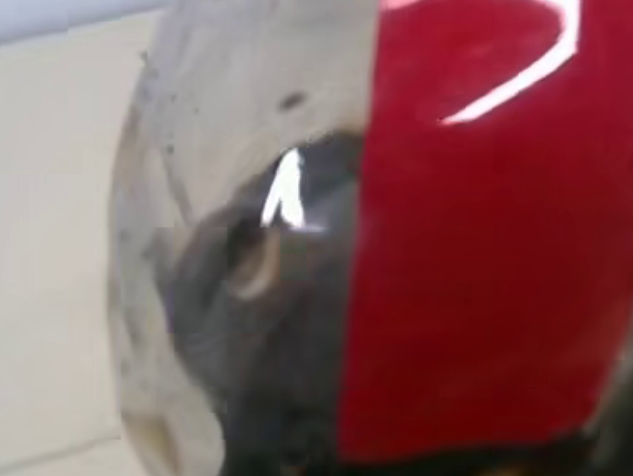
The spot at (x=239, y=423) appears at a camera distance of 153 millimeters.
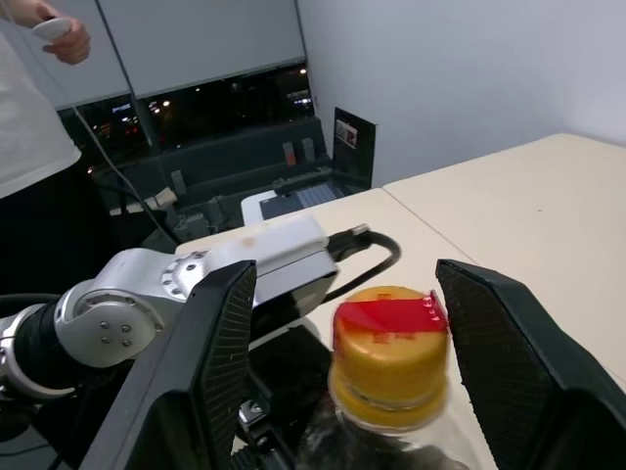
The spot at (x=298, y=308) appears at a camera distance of 158 millimeters.
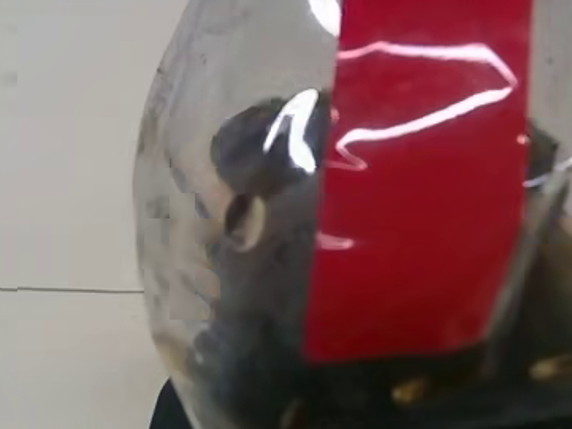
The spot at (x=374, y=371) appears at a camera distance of 76 millimeters.
